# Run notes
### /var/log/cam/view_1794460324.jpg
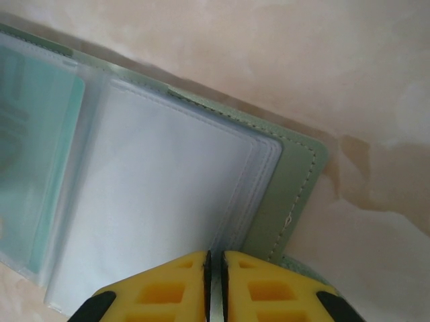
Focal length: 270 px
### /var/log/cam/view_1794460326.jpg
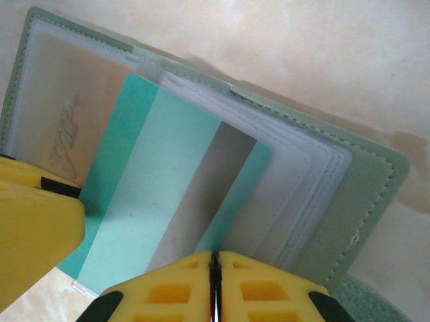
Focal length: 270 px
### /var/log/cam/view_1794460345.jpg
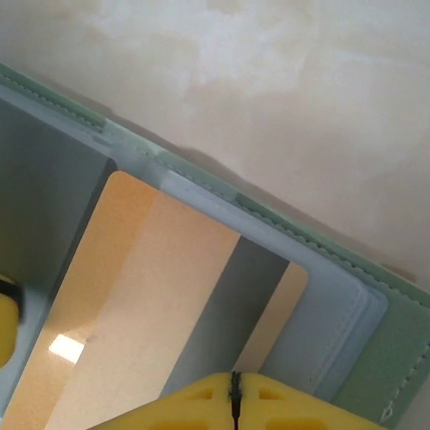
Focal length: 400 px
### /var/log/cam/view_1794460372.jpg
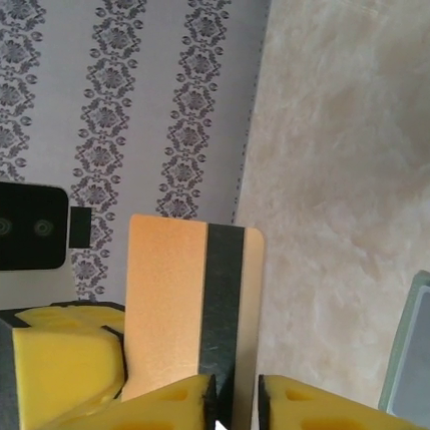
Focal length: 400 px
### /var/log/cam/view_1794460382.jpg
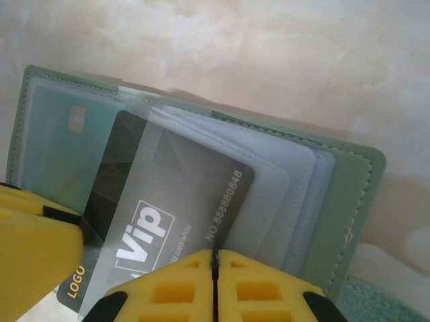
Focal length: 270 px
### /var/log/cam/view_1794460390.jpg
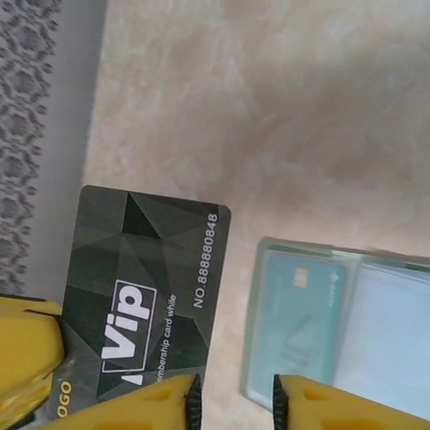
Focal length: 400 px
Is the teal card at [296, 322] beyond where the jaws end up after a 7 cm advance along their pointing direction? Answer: Yes
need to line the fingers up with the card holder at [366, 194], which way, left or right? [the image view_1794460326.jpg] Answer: Right
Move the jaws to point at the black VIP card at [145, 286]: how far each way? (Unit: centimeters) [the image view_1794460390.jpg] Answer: Left 2.8 cm, up 0.9 cm
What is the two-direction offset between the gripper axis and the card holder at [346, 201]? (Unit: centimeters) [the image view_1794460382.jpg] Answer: Right 4.1 cm, up 2.6 cm
